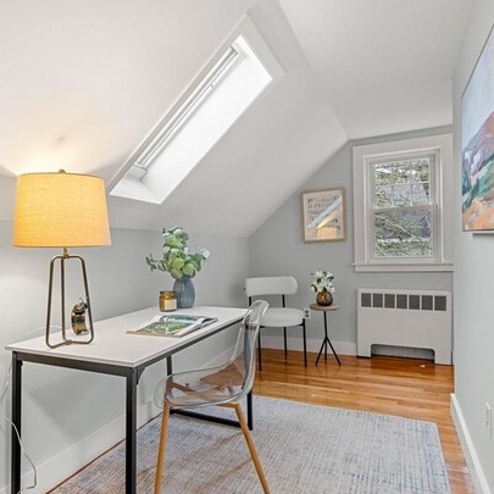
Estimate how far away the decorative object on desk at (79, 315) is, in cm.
172.1
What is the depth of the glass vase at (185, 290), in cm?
238.5
